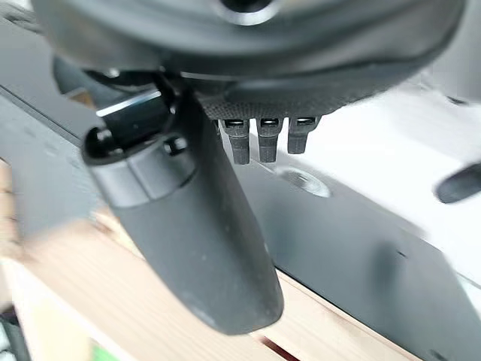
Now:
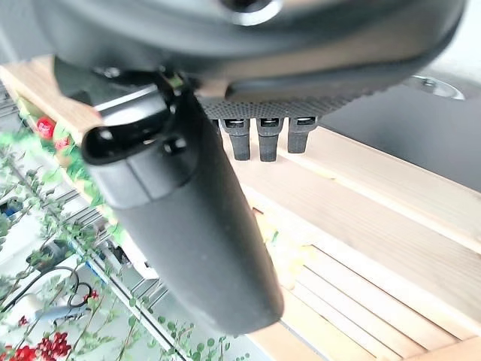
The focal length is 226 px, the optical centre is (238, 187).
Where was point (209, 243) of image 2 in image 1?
on the gripper
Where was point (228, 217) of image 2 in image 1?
on the gripper
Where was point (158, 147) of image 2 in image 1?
on the gripper
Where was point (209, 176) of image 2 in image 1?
on the gripper
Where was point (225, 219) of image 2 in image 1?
on the gripper
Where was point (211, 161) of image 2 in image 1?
on the gripper
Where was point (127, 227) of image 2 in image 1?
on the gripper
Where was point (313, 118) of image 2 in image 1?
on the gripper
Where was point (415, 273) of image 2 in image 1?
out of view
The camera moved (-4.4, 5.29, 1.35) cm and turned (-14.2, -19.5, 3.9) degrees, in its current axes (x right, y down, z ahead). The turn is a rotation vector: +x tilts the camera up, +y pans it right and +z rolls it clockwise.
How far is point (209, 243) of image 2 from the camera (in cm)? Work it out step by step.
Match in image 1: it moves with the camera, so can't triangulate
Depth ≈ 6.7 cm
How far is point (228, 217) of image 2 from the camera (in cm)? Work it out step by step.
Match in image 1: it moves with the camera, so can't triangulate
Depth ≈ 6.9 cm
